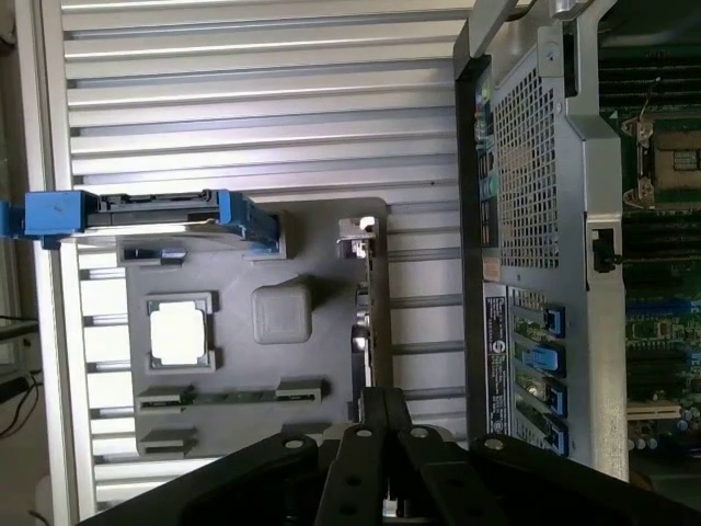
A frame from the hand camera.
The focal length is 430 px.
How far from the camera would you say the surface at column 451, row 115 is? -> Approximately 36.1 centimeters.
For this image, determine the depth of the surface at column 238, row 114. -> It's about 36.3 centimeters away.
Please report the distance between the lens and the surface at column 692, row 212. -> It's 33.8 centimeters away.
